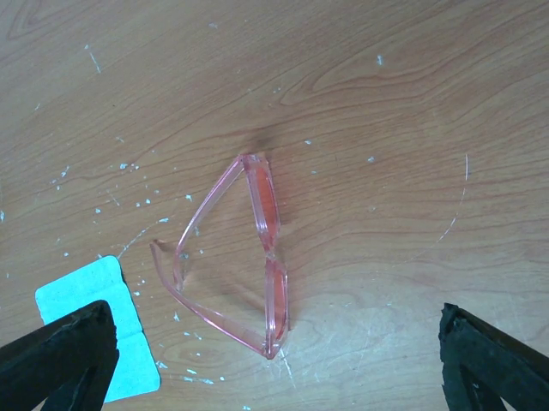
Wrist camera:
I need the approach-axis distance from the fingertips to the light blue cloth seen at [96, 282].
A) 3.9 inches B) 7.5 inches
B) 7.5 inches
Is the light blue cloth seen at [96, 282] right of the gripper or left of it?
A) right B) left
B) left
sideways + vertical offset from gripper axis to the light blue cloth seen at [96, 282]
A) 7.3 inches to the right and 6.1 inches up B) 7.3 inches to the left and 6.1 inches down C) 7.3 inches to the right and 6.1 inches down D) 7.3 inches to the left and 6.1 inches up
B) 7.3 inches to the left and 6.1 inches down
